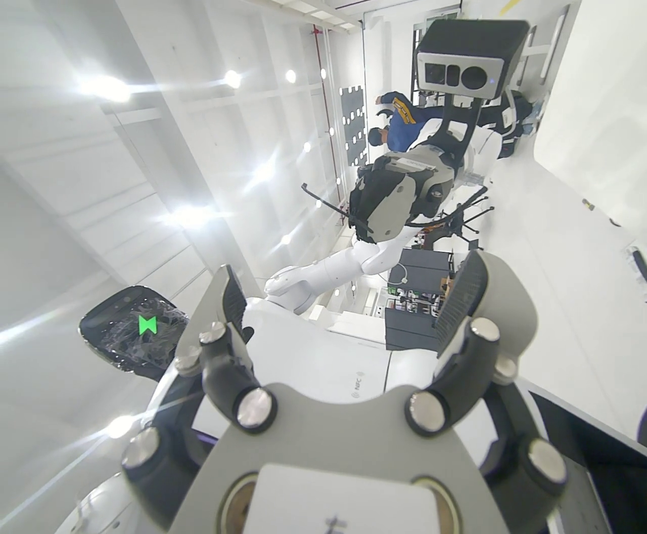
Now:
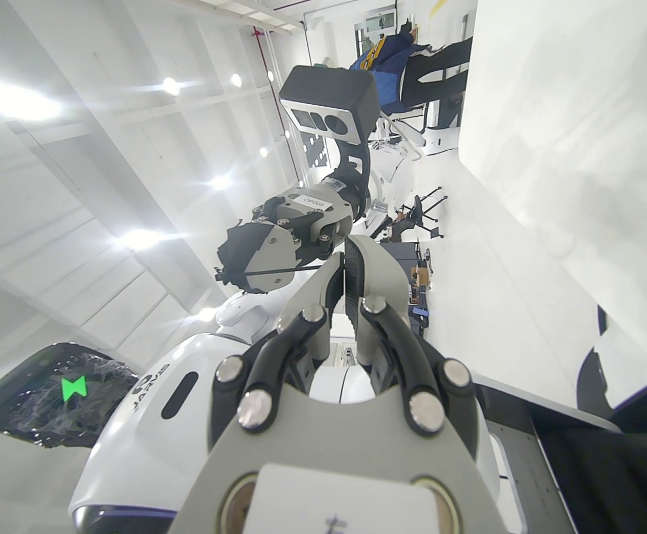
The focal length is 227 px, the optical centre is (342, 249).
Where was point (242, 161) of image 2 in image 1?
[287, 154]
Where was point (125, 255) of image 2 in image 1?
[176, 229]
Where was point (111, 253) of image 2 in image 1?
[164, 225]
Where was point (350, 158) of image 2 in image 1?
[451, 123]
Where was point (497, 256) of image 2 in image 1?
[545, 276]
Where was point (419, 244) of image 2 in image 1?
[454, 255]
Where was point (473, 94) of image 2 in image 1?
[564, 84]
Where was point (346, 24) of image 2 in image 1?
[404, 24]
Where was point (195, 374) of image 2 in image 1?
[251, 329]
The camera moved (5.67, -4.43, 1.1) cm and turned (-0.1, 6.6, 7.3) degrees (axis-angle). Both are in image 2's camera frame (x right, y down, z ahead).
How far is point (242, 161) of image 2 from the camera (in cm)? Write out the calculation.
Match in image 1: (287, 154)
Lens distortion: small
With the camera's turn undone = (287, 154) rotated by (0.1, -6.6, -7.3) degrees = (246, 160)
Disparity in x = 246 - 242 = 4 px, too small to triangulate
Depth ≈ 498.6 cm
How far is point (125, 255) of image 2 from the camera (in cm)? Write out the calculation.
Match in image 1: (176, 229)
Lens distortion: small
With the camera's turn undone = (176, 229) rotated by (0.1, -6.6, -7.3) degrees = (131, 252)
Disparity in x = 131 - 125 = 6 px, too small to triangulate
Depth ≈ 328.5 cm
